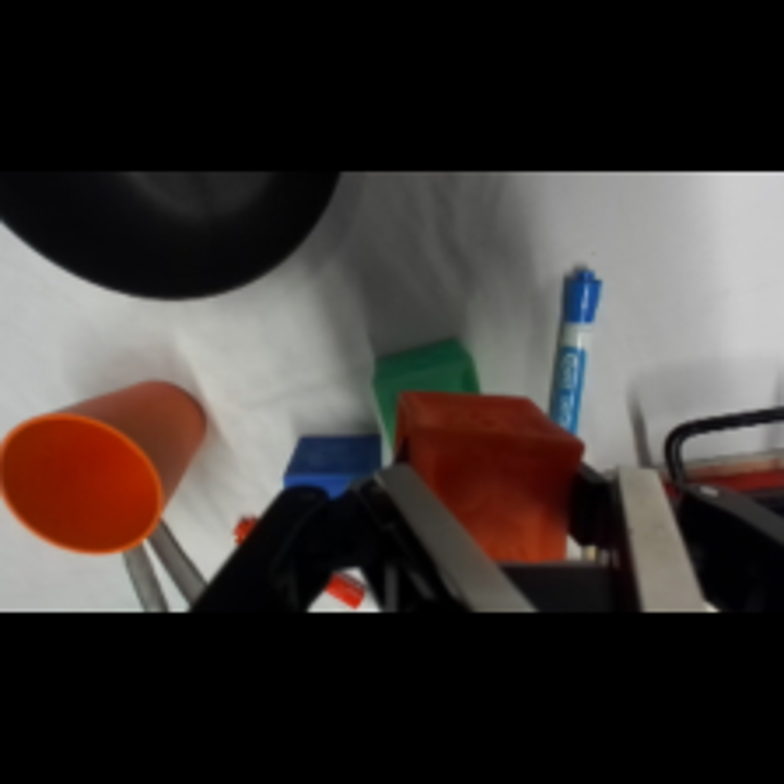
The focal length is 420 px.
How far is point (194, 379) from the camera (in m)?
0.27
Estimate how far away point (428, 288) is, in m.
0.26
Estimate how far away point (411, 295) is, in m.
0.26
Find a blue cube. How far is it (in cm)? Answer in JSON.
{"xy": [334, 463], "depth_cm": 25.2}
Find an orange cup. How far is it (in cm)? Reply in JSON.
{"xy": [92, 477], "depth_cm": 25.1}
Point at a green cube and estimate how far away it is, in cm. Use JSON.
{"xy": [446, 365], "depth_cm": 22.0}
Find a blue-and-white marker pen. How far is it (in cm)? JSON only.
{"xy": [582, 292], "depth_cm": 24.2}
